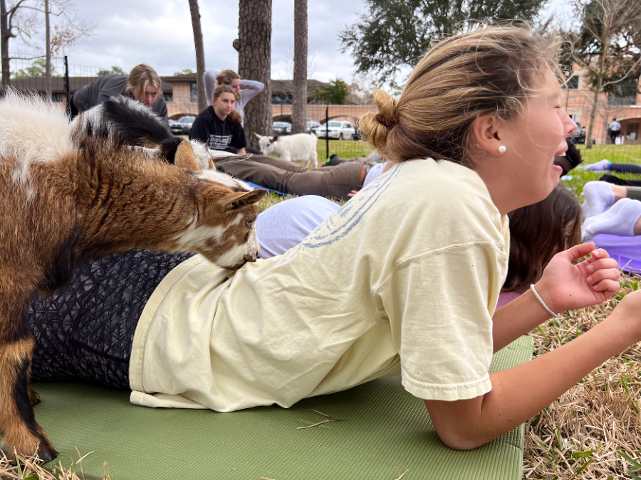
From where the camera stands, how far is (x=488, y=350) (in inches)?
61.2

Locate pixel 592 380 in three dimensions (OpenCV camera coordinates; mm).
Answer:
(1386, 716, 2607)

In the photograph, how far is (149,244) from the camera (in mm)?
2354

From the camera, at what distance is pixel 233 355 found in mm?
1932

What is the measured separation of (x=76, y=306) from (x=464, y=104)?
5.87 ft

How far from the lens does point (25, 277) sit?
1820mm

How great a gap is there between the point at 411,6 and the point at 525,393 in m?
35.1

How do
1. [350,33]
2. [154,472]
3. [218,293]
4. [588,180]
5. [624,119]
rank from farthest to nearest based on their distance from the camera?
1. [624,119]
2. [350,33]
3. [588,180]
4. [218,293]
5. [154,472]

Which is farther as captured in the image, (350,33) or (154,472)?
(350,33)

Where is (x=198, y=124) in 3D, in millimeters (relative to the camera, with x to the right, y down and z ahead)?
(-2067, -1952, 8648)

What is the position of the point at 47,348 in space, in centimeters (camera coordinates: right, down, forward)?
(-119, 47, 222)

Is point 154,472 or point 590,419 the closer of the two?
point 154,472

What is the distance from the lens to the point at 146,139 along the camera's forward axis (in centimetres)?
243

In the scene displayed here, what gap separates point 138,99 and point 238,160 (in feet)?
5.32

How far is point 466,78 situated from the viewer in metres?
1.75

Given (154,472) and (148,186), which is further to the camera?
(148,186)

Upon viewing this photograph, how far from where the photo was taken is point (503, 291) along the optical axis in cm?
366

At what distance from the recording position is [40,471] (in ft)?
5.69

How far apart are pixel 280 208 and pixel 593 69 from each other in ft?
99.6

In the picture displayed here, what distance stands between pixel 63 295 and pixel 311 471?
133 cm

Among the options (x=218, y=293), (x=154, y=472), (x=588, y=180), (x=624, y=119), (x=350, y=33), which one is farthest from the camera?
(x=624, y=119)

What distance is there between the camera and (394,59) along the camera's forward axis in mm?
33656

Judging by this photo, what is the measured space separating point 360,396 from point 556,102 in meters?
1.44
